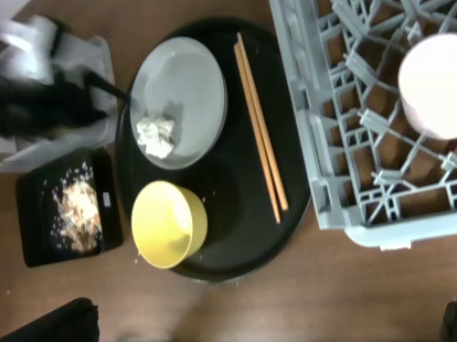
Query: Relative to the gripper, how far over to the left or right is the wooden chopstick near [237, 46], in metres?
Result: 0.042 m to the left, approximately.
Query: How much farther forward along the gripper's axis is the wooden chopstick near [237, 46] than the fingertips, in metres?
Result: Still 0.437 m.
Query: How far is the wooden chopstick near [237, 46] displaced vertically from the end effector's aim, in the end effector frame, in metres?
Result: Move 0.044 m up.
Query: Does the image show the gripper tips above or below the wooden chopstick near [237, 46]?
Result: The gripper tips appear below the wooden chopstick near [237, 46] in the image.
